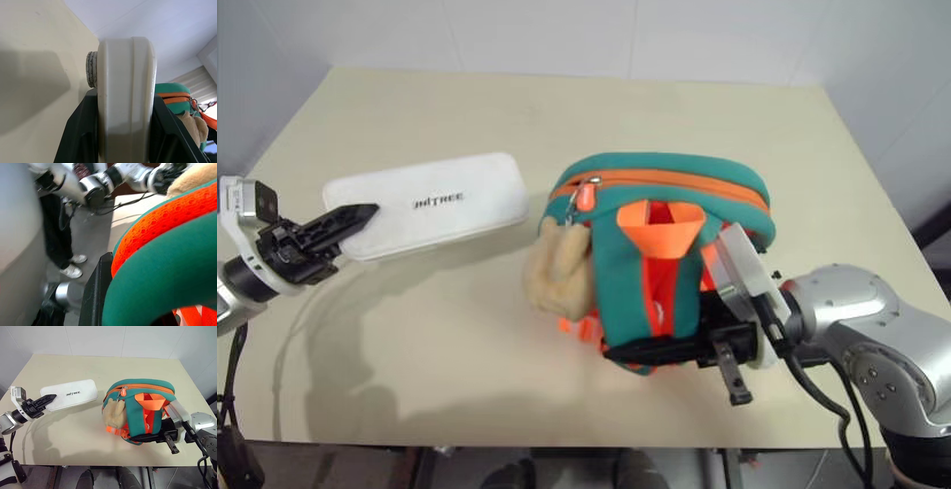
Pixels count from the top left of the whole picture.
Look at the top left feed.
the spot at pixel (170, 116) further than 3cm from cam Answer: yes
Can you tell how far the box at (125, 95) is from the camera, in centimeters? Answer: Roughly 6.2cm.
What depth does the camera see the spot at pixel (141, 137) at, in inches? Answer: It's roughly 2.5in from the lens.
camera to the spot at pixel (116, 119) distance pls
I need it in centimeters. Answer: 6.3cm, roughly.
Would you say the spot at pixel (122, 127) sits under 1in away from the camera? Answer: no
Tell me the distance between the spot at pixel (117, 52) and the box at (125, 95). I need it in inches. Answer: Estimated: 0.8in.
